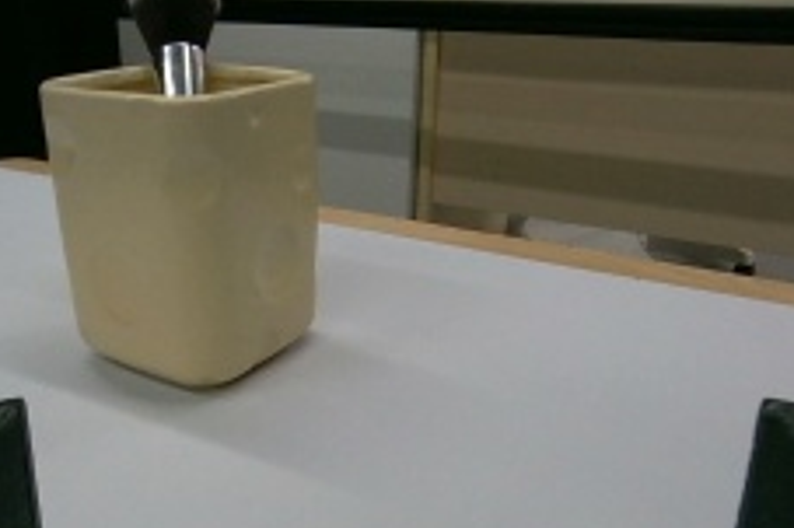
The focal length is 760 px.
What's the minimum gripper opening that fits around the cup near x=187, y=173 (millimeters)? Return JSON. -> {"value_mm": 96}
